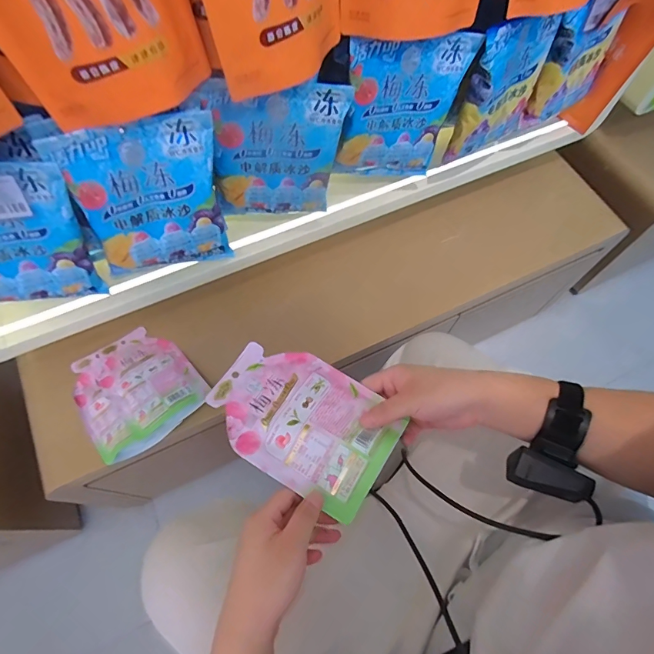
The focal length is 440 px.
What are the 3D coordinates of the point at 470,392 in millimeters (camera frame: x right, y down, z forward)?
(138, 62, 418)

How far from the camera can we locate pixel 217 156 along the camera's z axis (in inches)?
21.95

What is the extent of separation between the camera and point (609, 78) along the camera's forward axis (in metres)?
0.791

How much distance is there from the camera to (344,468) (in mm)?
414

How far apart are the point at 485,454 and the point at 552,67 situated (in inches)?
23.39

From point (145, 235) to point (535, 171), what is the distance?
0.781 meters

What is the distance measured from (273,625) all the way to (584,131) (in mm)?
986

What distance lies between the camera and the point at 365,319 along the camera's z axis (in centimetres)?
100.2

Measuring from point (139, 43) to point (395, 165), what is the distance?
410 millimetres

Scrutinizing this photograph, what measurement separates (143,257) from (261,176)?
19.1cm

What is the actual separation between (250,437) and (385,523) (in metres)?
0.198

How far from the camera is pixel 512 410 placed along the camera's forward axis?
41.3 cm

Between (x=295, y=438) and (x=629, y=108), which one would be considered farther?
(x=629, y=108)

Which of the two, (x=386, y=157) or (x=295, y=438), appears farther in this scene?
(x=386, y=157)

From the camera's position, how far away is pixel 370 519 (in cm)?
51.5

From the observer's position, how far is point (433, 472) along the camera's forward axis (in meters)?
0.525

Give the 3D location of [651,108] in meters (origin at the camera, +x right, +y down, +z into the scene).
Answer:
(0.691, -0.466, 0.927)

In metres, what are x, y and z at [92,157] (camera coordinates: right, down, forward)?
(-0.249, -0.180, 0.462)

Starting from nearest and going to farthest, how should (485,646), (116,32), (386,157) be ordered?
(485,646), (116,32), (386,157)

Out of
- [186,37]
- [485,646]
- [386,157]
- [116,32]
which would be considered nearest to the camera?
[485,646]

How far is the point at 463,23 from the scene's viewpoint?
0.526 m

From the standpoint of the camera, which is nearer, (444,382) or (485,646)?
(485,646)

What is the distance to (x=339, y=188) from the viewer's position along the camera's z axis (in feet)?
2.597
